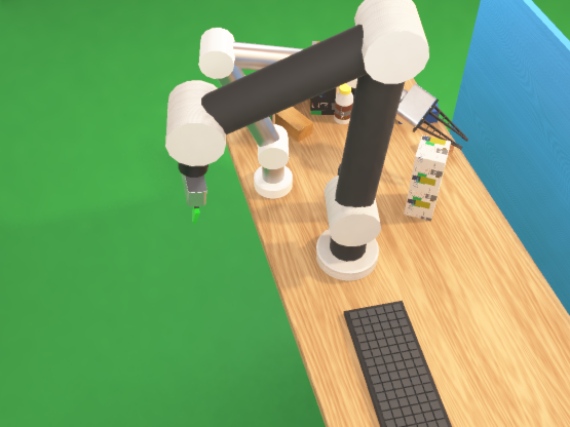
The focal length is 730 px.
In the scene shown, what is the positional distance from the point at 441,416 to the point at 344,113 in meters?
0.849

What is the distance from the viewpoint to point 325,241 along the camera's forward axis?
5.398ft

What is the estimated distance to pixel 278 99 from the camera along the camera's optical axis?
124.2cm

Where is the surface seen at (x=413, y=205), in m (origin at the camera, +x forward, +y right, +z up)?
(1.713, 0.300, 0.018)

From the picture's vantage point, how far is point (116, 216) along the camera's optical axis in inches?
113.11

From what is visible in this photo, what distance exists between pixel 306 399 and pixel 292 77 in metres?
1.414

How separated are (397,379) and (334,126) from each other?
756 mm

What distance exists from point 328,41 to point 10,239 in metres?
1.976

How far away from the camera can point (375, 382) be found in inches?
56.62

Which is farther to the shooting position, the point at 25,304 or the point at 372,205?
the point at 25,304

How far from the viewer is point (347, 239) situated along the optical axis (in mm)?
1523

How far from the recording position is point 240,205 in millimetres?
2913

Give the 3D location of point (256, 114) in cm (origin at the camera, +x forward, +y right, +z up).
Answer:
(126.3, -5.0, 17.2)

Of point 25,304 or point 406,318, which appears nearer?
point 406,318

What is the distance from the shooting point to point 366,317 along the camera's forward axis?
60.46 inches

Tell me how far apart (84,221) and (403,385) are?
1.772 meters

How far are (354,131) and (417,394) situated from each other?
52.4cm

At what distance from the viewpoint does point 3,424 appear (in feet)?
7.549

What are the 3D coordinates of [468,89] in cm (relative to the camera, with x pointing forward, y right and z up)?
(224.7, 56.4, 38.0)

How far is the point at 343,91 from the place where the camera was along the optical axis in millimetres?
1882
